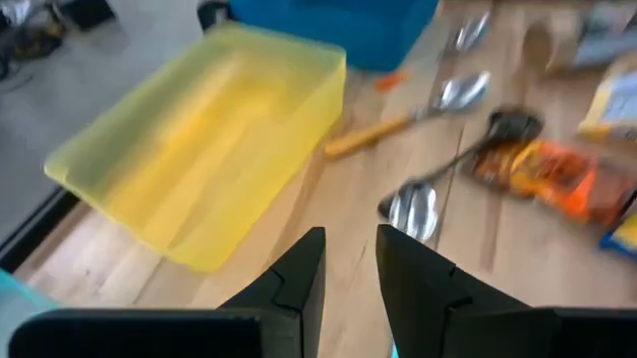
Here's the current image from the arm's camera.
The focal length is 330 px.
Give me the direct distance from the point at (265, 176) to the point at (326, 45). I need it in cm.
22.0 centimeters or so.
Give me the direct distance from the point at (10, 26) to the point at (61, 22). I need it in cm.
31.3 centimeters or so.
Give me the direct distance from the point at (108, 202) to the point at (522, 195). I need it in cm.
40.6 centimeters or so.
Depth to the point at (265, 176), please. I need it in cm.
Somewhere near 28.6 centimeters.
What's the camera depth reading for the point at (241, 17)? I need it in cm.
The depth is 45.0 centimeters.
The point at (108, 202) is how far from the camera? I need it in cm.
Its depth is about 34.7 centimeters.
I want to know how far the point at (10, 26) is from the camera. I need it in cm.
About 245.2 centimeters from the camera.
